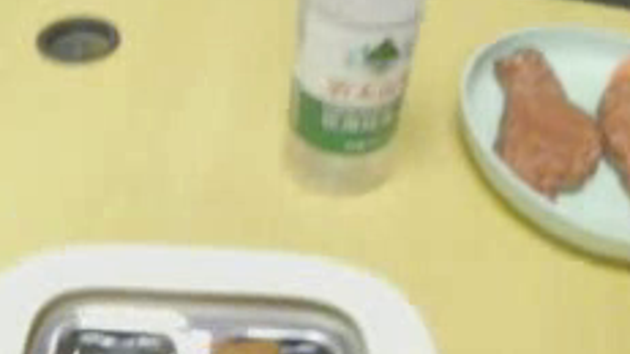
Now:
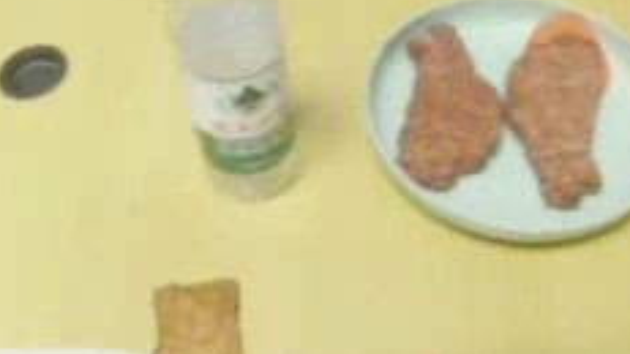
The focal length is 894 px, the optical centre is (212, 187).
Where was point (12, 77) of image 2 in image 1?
[52, 43]
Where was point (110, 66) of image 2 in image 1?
[170, 45]
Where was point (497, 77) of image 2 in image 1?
[588, 103]
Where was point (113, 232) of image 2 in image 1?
[169, 207]
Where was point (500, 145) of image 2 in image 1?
[597, 166]
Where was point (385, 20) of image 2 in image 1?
[474, 35]
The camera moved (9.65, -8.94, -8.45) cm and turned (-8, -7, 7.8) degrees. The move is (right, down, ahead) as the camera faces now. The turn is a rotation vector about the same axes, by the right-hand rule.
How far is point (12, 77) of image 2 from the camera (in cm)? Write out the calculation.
In image 1: (52, 43)
Lens distortion: too large to triangulate
Depth by eye ~ 68.2 cm
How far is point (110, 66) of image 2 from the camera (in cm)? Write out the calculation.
In image 1: (170, 45)
Lens distortion: too large to triangulate
Depth by eye ~ 67.1 cm
